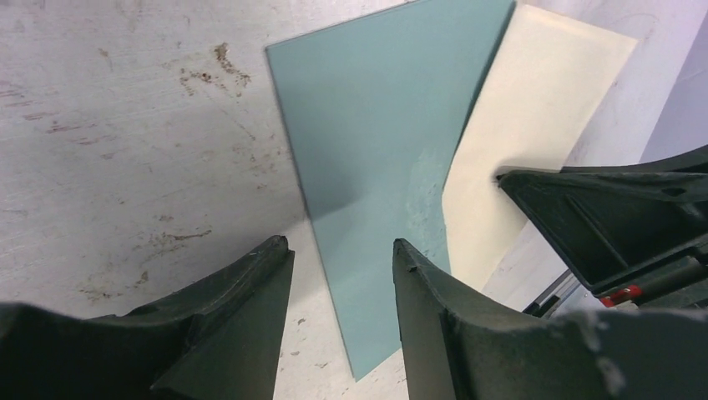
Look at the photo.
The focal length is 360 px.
Which lies at a shorter distance from the camera: point x=55, y=100 or point x=294, y=116?
point x=55, y=100
From the camera's point of view, which is nearer: point x=627, y=266 or point x=179, y=172?
point x=179, y=172
How far away from the viewer does point x=198, y=191 sit?
0.12 m
Judging from the image, how far is point x=627, y=266 from point x=198, y=191?
0.22 m
If you stretched a string from point x=359, y=216 straight to point x=55, y=100, how long would it be?
0.12 m
Find the real distance, not the image one, between point x=179, y=172 and point x=294, y=116.
0.04 m
